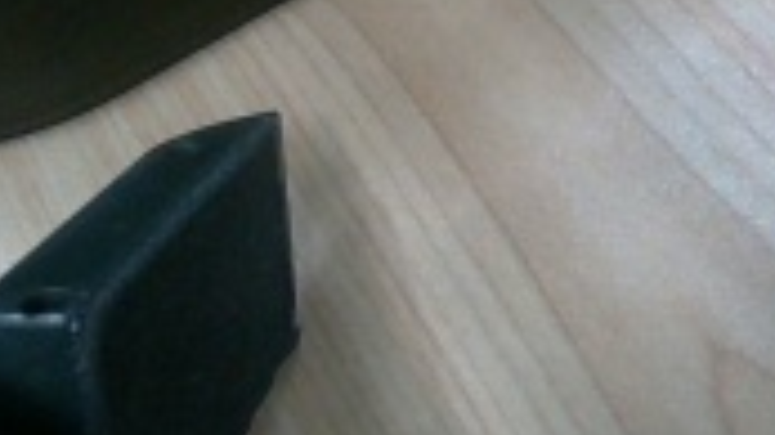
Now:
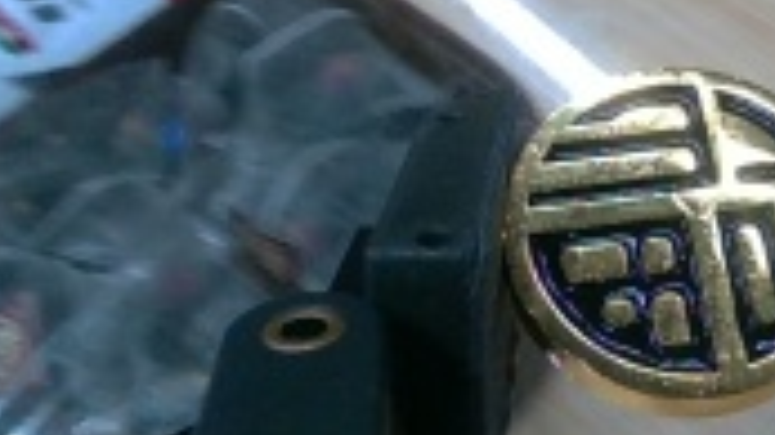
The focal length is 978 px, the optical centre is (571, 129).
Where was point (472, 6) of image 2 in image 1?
out of view
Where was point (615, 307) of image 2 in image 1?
moved
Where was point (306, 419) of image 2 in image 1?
on the gripper
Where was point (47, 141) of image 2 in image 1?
out of view
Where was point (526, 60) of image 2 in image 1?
out of view
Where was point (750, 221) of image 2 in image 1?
out of view
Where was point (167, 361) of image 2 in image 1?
out of view
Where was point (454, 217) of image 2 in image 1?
on the gripper
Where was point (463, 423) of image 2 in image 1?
on the gripper
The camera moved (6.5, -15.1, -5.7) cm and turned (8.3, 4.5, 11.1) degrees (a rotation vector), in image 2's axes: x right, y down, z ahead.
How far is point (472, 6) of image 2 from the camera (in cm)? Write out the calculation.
Same point in image 1: out of view, so can't triangulate
Depth by eye ≈ 31.5 cm
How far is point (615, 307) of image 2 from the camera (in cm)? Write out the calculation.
Same point in image 1: it moved, so can't triangulate
Depth by eye ≈ 8.4 cm
